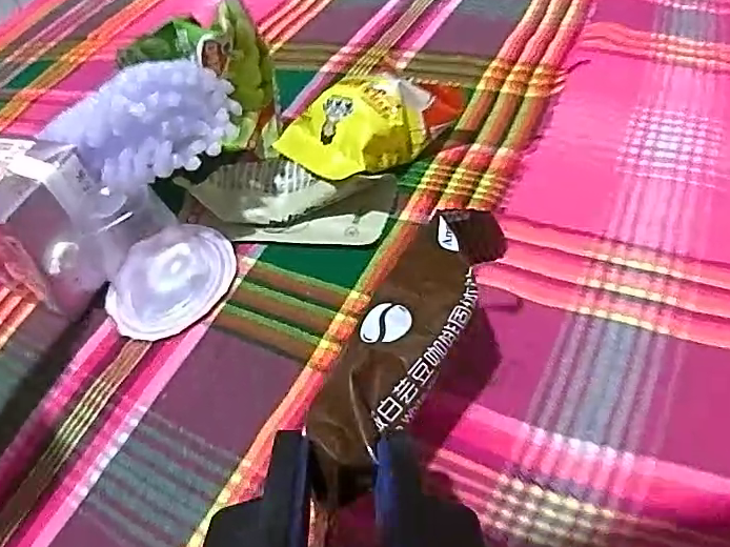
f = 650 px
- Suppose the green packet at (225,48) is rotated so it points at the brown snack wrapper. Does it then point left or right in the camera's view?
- Right.
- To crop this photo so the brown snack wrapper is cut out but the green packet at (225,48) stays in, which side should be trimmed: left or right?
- Right.
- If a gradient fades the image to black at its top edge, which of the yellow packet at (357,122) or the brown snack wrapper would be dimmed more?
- The yellow packet.
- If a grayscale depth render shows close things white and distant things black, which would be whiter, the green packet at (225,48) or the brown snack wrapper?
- The brown snack wrapper.
